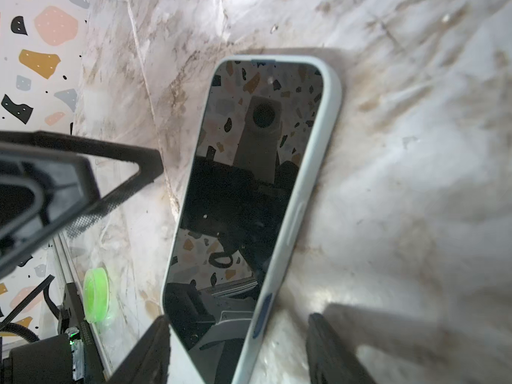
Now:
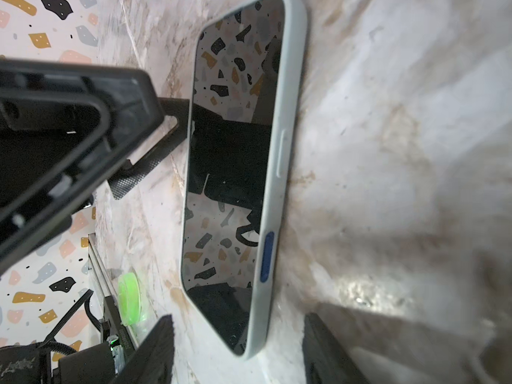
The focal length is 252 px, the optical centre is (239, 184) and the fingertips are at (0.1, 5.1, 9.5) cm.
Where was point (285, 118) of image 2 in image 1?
[304, 192]
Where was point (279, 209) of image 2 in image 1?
[282, 272]
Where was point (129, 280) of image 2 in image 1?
[98, 276]
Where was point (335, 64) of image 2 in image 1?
[363, 153]
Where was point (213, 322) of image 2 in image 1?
[193, 358]
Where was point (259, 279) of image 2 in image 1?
[251, 336]
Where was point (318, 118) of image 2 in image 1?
[336, 198]
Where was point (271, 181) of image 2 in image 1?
[280, 249]
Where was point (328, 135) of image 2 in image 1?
[343, 219]
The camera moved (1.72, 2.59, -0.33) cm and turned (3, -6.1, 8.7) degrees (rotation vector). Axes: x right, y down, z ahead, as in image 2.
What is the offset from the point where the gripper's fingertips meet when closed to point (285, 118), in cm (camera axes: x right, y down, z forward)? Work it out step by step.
Same point in image 1: (304, 192)
Lens distortion: small
Corrected for the turn = (304, 192) rotated by (-3, 6.1, -8.7) degrees = (335, 193)
Disparity in y = 193 − 118 = 75 px
Pixels from centre = 193 − 184 = 9 px
Depth = (focal length × move down − pixels from centre × move ahead) / disparity = (252 × 2.59 − 9 × (-0.33)) / 75 = (652.68 − (-2.97)) / 75 = 655.65 / 75 = 8.7 cm
Right of the camera ≈ 1.6 cm
Down from the camera ≈ -2.1 cm
From the fingertips = (right, down, depth) − fingertips = (1.6, -2.1, 8.7) − (0.1, 5.1, 9.5) = (1.5, -7.2, -0.8) cm
Between the fingers? no
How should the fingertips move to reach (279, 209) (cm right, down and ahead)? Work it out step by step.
Same point in image 1: (282, 272)
Lens distortion: small
Corrected for the turn = (282, 272) rotated by (-3, 6.1, -8.7) degrees = (326, 280)
Disparity in y = 280 − 209 = 71 px
Pixels from centre = 280 − 184 = 96 px
Depth = (focal length × move down − pixels from centre × move ahead) / disparity = (252 × 2.59 − 96 × (-0.33)) / 71 = (652.68 − (-31.68)) / 71 = 684.36 / 71 = 9.6 cm
Right of the camera = (x − centre x) × depth / focal length = (279 − 239) × 9.6 / 252 = 1.5 cm
Down from the camera = (y − centre y) × depth / focal length = (209 − 184) × 9.6 / 252 = 1.0 cm
From the fingertips = (right, down, depth) − fingertips = (1.5, 1.0, 9.6) − (0.1, 5.1, 9.5) = (1.4, -4.1, 0.1) cm
Between the fingers? no
